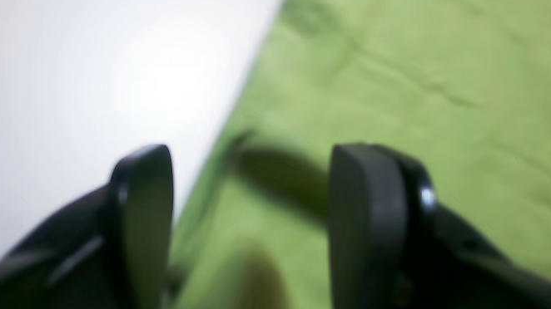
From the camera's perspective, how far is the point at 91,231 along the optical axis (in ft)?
0.270

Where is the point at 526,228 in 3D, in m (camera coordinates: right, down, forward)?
(0.128, 0.038, 0.234)

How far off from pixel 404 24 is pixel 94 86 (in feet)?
0.513

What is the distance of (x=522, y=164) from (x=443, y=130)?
51mm

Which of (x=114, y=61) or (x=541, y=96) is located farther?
(x=541, y=96)

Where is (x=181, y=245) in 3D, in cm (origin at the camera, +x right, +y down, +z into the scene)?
(-3.6, 3.5, 16.7)

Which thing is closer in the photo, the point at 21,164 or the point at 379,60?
the point at 21,164

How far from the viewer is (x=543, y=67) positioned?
0.895 ft

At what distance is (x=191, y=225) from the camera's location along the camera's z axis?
0.171 m

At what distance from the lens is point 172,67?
7.32 inches

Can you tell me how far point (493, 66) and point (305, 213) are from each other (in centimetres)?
14.5

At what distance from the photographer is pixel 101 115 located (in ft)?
0.556

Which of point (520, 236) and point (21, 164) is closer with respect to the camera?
point (21, 164)

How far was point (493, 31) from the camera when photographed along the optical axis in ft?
0.868

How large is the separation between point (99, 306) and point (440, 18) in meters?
0.231

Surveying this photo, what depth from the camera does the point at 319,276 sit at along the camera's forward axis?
184 mm

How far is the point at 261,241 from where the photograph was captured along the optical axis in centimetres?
18.0

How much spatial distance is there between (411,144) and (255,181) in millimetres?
84

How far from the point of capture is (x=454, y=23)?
25.5 cm

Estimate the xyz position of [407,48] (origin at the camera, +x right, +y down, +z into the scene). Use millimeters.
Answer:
(66, -52, 237)

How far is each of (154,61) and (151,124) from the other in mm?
26
